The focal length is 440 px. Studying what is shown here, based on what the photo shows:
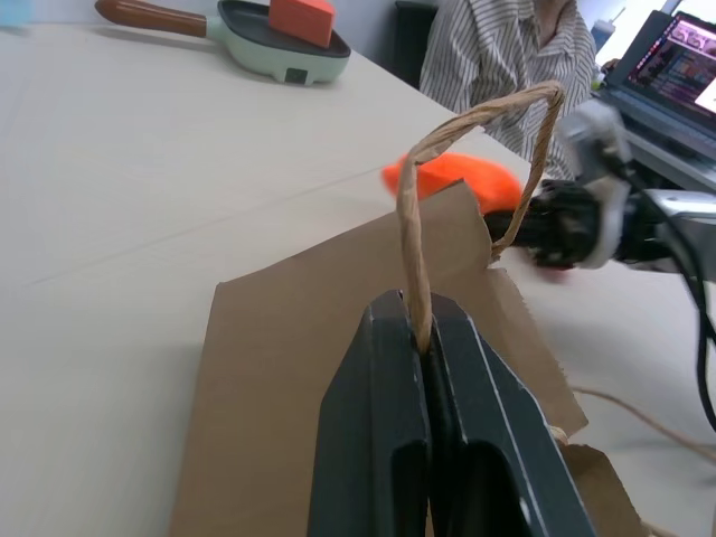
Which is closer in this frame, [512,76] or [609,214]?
[609,214]

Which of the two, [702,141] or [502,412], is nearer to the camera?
[502,412]

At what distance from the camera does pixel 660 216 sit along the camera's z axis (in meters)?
0.283

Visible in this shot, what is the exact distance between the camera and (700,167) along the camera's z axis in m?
1.072

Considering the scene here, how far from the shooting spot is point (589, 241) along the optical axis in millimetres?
295

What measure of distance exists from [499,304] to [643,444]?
27.4 cm

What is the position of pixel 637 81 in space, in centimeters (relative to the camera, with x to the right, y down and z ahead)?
(83.6, -56.2, 127.3)

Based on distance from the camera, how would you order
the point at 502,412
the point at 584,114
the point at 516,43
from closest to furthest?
1. the point at 502,412
2. the point at 584,114
3. the point at 516,43

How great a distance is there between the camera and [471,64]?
3.031 feet

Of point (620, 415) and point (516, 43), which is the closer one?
point (620, 415)

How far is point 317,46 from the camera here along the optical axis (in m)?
0.650

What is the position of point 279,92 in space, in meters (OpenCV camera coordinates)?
(-0.097, -0.232, 0.568)

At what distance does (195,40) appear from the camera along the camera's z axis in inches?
23.67

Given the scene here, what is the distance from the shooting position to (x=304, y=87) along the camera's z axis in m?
0.600

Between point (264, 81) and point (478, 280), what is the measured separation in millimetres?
538

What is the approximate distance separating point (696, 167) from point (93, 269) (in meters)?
1.311

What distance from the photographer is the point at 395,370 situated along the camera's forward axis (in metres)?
0.064

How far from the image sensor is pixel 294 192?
416mm

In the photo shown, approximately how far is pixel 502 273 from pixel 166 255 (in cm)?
25.5

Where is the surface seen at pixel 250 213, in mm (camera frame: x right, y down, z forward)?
(-89, -49, 375)

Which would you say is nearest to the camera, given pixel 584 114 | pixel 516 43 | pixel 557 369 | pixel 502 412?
pixel 502 412

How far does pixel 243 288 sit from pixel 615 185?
0.242 m
